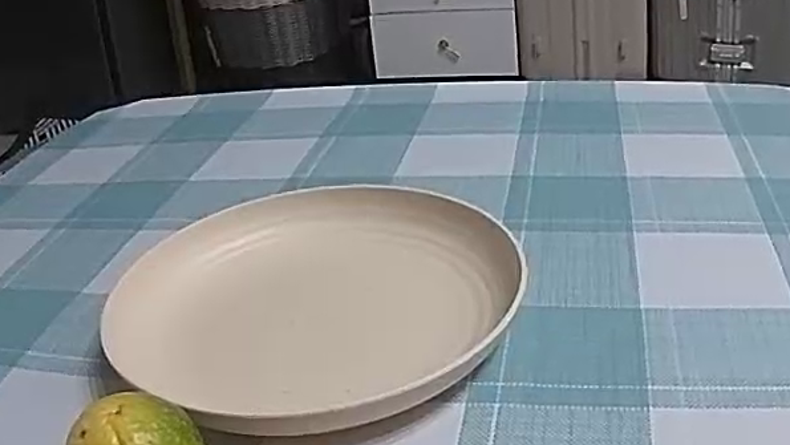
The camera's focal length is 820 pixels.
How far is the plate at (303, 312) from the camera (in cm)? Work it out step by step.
True span ≈ 19.5 cm
Edges: (101, 335), (524, 288)
Apparent span = sqrt((524 - 101)^2 + (335 - 288)^2) = 426 px
Distance = focal length * true span / apparent span = 820 * 19.5 / 426 = 37.5 cm
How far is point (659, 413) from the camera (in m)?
0.308
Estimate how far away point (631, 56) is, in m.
1.739
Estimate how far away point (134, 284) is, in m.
0.394
